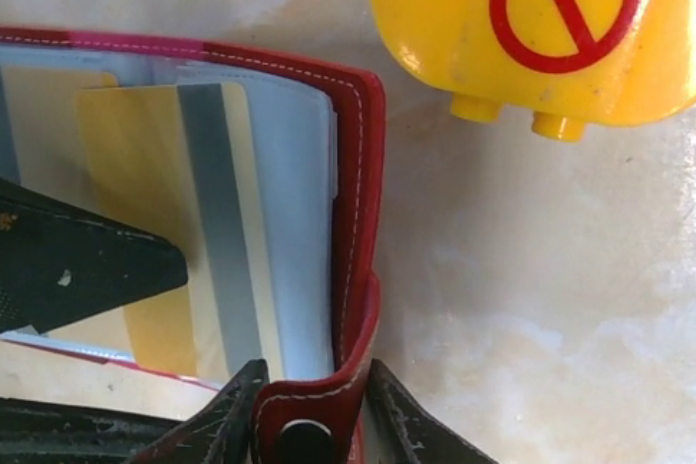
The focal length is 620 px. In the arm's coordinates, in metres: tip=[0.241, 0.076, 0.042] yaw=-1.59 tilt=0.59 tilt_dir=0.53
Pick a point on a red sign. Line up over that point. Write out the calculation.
Red sign: at (591, 43)
Going straight down, the gripper lands at: (339, 337)
Gap right in the image ≈ 0.051 m
Gap up in the image ≈ 0.074 m
Image right, in the arm's axes = (cos(yaw), sin(yaw)) = (cos(-1.59), sin(-1.59)) = (-0.019, -1.000)
Image up, in the arm's axes = (-sin(yaw), cos(yaw)) = (1.000, -0.019)
Move = gap right × image right + gap up × image up = 0.051 × (-0.019, -1.000) + 0.074 × (1.000, -0.019) = (0.073, -0.052) m
Goal = tip + move = (0.241, 0.076) + (0.073, -0.052) = (0.314, 0.024) m
Length of the move = √(0.073² + (-0.052)²) = 0.090 m
Lined up before moving (within 0.02 m)? 0.090 ≥ 0.02, so no
